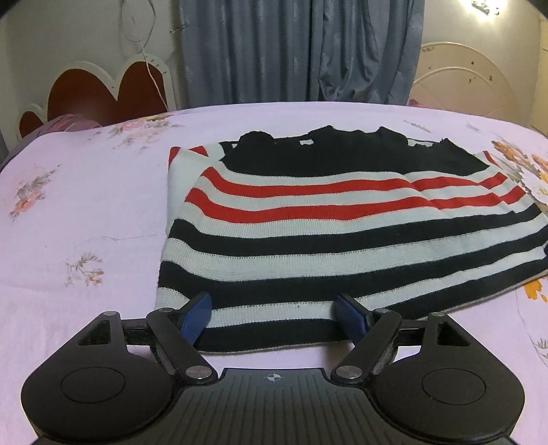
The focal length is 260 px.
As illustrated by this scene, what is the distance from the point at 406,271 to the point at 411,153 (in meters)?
0.229

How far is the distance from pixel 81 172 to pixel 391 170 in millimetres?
446

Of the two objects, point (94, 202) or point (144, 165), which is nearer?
point (94, 202)

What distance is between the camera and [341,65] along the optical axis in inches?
50.57

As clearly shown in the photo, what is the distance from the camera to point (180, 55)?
1201 mm

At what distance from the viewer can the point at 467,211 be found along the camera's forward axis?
20.8 cm

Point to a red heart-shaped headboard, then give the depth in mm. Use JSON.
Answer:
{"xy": [96, 92], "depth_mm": 1198}

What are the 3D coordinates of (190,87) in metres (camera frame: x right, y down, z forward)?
(-0.507, -0.908, 1.307)

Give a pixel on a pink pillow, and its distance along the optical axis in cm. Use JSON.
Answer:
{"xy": [69, 123], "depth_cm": 97.7}

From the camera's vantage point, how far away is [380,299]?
15.3 cm

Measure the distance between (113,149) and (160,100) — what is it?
130.1 centimetres

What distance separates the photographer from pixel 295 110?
45.8 centimetres

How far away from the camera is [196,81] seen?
1.292 m

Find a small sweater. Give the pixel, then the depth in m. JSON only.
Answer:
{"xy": [308, 223], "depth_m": 0.202}

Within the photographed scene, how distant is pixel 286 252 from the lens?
0.179 metres

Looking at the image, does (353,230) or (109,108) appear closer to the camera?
(353,230)

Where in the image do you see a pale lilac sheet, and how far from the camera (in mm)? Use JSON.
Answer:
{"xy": [86, 223], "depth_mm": 224}

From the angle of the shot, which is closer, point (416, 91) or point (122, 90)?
point (122, 90)

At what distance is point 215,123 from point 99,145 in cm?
22.9

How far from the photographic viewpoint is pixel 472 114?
1522mm

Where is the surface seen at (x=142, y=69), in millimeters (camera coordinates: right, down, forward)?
(-823, -1049, 1195)
